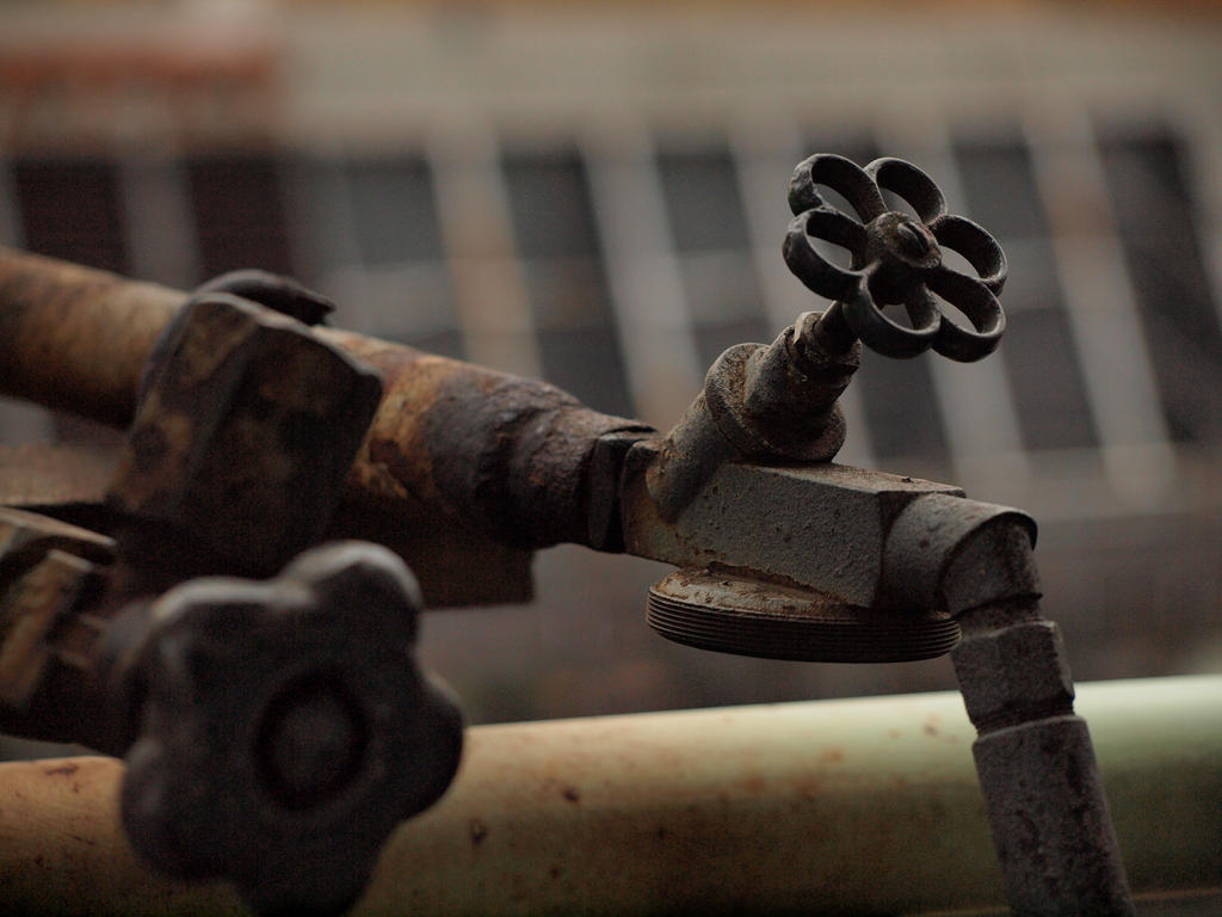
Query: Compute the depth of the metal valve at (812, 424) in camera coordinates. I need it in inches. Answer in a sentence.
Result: The z-distance from the camera to the metal valve at (812, 424) is 22.4 inches.
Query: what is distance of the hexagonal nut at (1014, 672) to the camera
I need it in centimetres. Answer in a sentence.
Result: Measured from the camera, the hexagonal nut at (1014, 672) is 51.1 centimetres away.
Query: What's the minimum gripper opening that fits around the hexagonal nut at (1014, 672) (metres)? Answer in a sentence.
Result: In reality, the hexagonal nut at (1014, 672) is 0.027 metres wide.
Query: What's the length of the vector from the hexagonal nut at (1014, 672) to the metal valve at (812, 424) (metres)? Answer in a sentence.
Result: The distance of the hexagonal nut at (1014, 672) from the metal valve at (812, 424) is about 0.095 metres.
